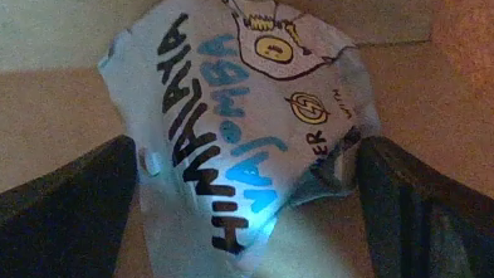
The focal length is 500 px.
How far does the camera sit from the silvery wrapper? In centimeters, please. Roughly is fine. Answer: approximately 11cm
